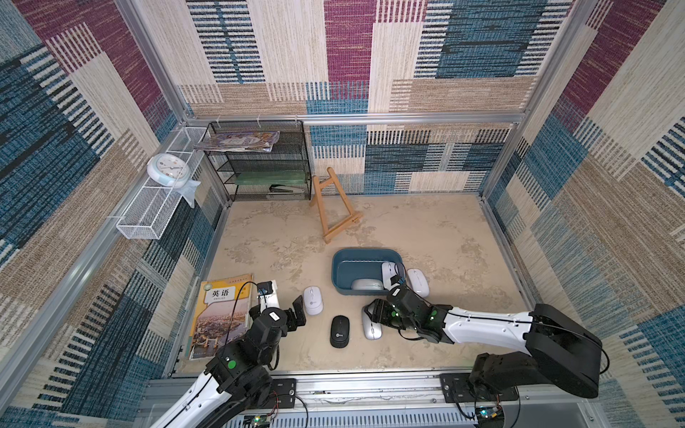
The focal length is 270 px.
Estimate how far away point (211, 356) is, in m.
0.80
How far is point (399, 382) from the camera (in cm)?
76.9
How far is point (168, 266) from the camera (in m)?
0.87
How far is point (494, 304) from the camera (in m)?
0.92
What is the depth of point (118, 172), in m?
0.68
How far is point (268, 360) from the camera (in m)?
0.60
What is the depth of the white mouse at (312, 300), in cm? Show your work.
Opposite edges: (312, 285), (312, 315)
Physical size ≈ 10.0 cm
Size in the image = 315 − 285 = 30 px
Distance = focal length × physical size / size in the image = 270 × 10.0 / 30 = 90.0 cm
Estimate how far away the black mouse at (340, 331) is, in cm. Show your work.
Opposite edges: (340, 314), (340, 348)
Physical size ≈ 10.1 cm
Size in the image = 348 − 314 = 34 px
Distance = focal length × physical size / size in the image = 270 × 10.1 / 34 = 80.2 cm
